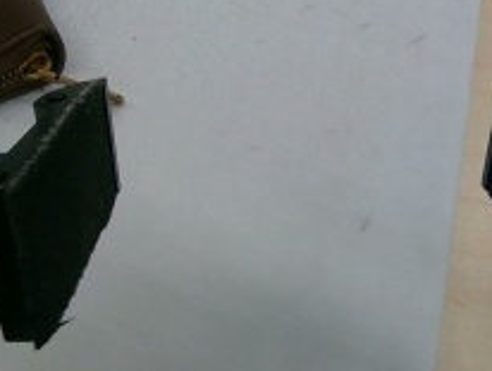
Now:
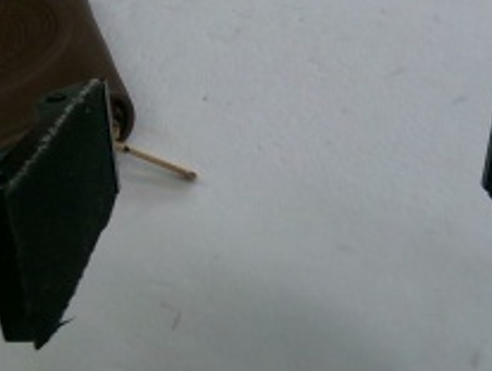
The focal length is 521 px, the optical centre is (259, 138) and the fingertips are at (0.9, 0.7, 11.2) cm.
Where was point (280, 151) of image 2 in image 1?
[201, 76]
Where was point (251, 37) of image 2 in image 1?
out of view
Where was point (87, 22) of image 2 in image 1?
out of view
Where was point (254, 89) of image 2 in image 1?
[178, 28]
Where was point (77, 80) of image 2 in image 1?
[14, 25]
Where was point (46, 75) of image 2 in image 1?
out of view
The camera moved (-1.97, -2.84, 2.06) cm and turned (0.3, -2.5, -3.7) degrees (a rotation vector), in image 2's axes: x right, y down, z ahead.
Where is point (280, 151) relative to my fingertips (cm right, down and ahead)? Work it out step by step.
Match in image 1: (201, 76)
Lens distortion: small
Corrected for the turn = (201, 76) rotated by (-0.3, 2.5, 3.7) degrees = (228, 76)
Disparity in y = 76 - 151 = -75 px
Pixels from centre = 76 - 138 = -62 px
Depth = (focal length * move down - pixels from centre * move ahead) / disparity = (521 * (-2.84) - (-62) * 2.06) / (-75) = (-1479.64 - (-127.72)) / (-75) = -1351.92 / (-75) = 18.0 cm
Right of the camera = (x - centre x) * depth / focal length = (280 - 259) * 18.0 / 521 = 0.7 cm
Down from the camera = (y - centre y) * depth / focal length = (151 - 138) * 18.0 / 521 = 0.4 cm
Offset = (right, down, depth) - fingertips = (0.7, 0.4, 18.0) - (0.9, 0.7, 11.2) = (-0.2, -0.3, 6.8) cm
Between the fingers? no
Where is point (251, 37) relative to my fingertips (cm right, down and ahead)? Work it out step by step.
Match in image 1: out of view, so can't triangulate
Depth ≈ 22.6 cm
Right of the camera = (x - centre x) * depth / focal length = (251 - 259) * 22.6 / 521 = -0.3 cm
Down from the camera = (y - centre y) * depth / focal length = (37 - 138) * 22.6 / 521 = -4.4 cm
Offset = (right, down, depth) - fingertips = (-0.3, -4.4, 22.6) - (0.9, 0.7, 11.2) = (-1.2, -5.1, 11.4) cm
Between the fingers? no
